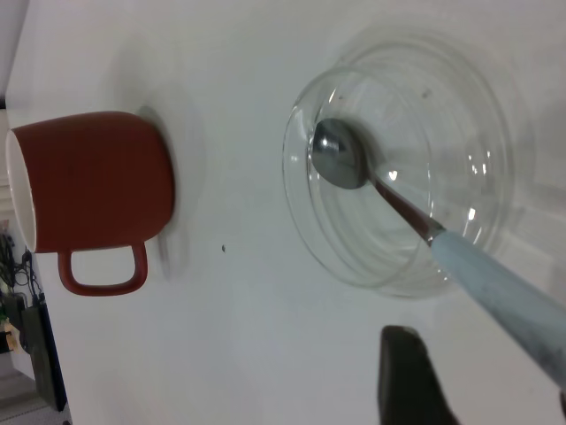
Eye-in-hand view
- need width of the red cup
No need to be exact.
- about 11cm
- Estimate, in the real 3D scene, the distance from the spoon at (495, 293) to the cup lid at (398, 257). No need to be exact.
- about 8cm
- Along the viewing direction, how far away is the red cup? No need to be exact.
- about 33cm
- Which is the closer of the two, the spoon or the cup lid?
- the spoon
